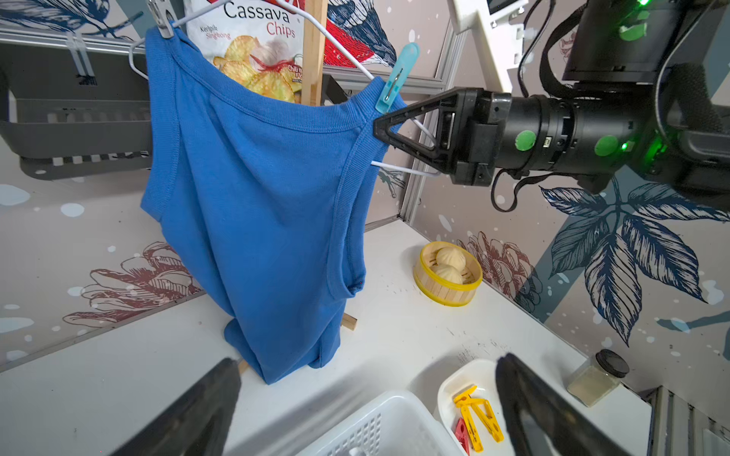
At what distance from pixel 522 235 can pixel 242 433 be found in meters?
0.73

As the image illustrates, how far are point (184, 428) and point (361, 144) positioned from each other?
0.760 feet

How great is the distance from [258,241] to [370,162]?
16.2cm

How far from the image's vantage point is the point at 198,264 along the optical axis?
1.082 ft

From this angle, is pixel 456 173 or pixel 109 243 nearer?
pixel 456 173

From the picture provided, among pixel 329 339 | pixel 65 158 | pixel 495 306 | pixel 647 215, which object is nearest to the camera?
pixel 65 158

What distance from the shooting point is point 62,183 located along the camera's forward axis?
0.38m

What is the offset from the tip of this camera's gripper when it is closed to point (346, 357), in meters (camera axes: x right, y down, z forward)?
(-0.031, 0.188, 0.392)

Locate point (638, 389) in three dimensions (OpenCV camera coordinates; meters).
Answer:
(0.622, 0.354, 0.578)

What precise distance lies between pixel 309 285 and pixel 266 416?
0.724ft

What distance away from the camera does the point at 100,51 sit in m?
0.29

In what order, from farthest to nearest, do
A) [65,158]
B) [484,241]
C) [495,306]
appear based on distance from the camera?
[484,241] > [495,306] > [65,158]

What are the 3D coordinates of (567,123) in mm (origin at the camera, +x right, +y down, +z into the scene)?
(162, -74, 203)

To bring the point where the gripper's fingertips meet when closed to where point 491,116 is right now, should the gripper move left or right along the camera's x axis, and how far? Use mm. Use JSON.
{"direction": "right", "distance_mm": 94}

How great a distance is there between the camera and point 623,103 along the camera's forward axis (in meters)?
0.20

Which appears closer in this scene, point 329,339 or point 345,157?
point 345,157

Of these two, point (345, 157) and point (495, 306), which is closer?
point (345, 157)

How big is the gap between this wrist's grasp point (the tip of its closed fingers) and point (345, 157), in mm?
204

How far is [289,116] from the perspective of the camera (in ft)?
0.82

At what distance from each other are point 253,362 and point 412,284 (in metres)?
0.40

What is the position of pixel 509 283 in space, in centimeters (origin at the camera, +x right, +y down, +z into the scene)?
(42.6, 16.5, 74.7)

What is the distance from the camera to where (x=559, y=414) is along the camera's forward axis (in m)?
0.07

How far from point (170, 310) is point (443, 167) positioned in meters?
0.57

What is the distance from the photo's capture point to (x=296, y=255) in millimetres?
323

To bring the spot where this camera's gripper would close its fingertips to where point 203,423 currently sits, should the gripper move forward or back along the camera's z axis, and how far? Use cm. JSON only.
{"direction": "back", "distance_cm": 2.0}

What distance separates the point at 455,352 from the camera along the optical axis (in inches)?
20.96

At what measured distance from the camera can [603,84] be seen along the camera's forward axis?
194 mm
